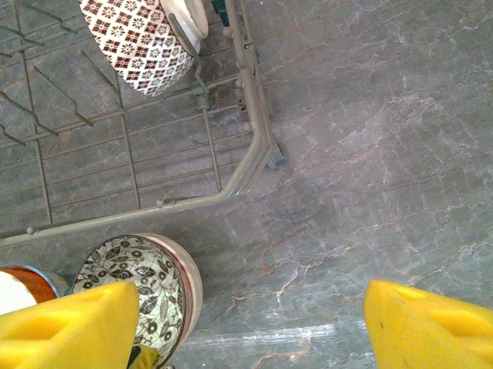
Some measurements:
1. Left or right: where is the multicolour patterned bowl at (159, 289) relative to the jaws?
left
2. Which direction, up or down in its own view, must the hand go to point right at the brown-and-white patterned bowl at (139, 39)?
up
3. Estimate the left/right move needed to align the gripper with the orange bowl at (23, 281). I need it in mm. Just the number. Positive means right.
-215
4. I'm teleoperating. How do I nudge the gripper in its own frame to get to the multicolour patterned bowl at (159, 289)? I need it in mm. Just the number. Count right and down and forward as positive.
(-85, 141, 139)
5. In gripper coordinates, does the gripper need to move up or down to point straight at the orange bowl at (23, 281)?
down
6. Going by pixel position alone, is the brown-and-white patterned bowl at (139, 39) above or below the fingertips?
above
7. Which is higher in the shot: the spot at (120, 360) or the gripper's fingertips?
the gripper's fingertips
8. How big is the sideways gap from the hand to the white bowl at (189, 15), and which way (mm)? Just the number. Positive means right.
-45
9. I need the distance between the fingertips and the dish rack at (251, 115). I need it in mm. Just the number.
97
